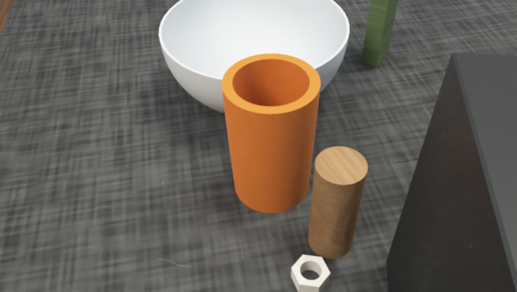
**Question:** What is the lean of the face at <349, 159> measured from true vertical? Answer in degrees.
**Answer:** 90°

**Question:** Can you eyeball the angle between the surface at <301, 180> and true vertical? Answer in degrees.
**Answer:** 2°

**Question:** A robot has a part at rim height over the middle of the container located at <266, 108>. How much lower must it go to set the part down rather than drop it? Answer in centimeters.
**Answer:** 7.1 centimeters

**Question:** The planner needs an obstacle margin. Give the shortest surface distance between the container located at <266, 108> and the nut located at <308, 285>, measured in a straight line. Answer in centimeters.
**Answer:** 3.3 centimeters

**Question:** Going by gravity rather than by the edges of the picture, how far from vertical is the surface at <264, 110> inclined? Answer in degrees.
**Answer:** 89°

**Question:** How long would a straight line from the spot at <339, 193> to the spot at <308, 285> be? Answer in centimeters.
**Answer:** 4.9 centimeters

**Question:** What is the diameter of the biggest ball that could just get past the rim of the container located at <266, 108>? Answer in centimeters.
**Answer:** 3.6 centimeters

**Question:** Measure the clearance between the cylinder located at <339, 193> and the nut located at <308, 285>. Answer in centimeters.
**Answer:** 0.5 centimeters

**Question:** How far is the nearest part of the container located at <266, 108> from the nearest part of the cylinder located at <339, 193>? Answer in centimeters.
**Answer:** 1.5 centimeters

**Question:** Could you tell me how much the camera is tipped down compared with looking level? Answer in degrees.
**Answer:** 45°

